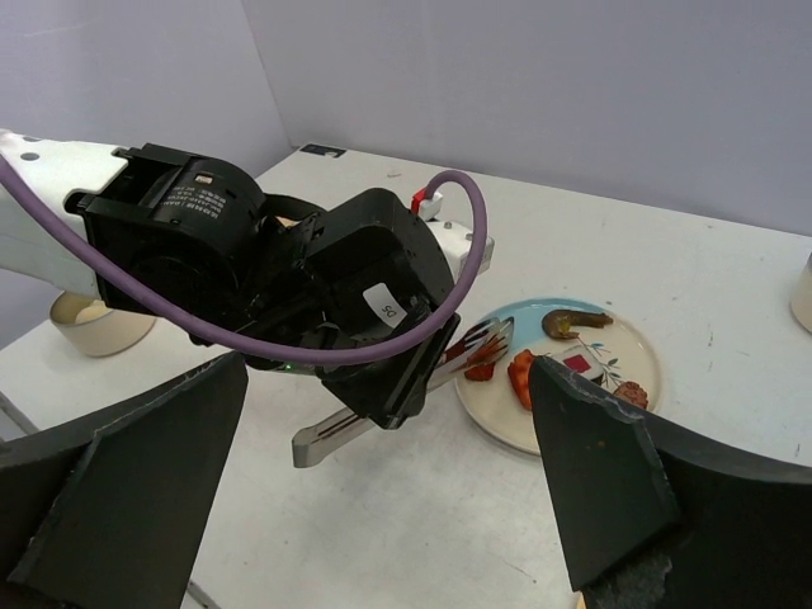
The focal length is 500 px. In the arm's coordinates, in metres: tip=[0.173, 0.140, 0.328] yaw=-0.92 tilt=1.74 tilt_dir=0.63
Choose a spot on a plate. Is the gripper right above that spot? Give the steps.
Plate: pixel (627, 355)
Going straight down, the gripper lands: below the image
Error right in the image ≈ 0.187 m
Error up in the image ≈ 0.261 m
Image right, in the arm's axes = (cos(yaw), sin(yaw)) = (cos(-0.92), sin(-0.92)) = (0.606, -0.796)
Image up, in the arm's axes = (-sin(yaw), cos(yaw)) = (0.796, 0.606)
Move = error right × image right + error up × image up = 0.187 × (0.606, -0.796) + 0.261 × (0.796, 0.606) = (0.321, 0.009) m
Goal = tip + move = (0.173, 0.140) + (0.321, 0.009) = (0.494, 0.149) m
Distance to move = √(0.321² + 0.009²) = 0.321 m
Lined up (within 0.02 m)? 0.321 ≥ 0.02, so no
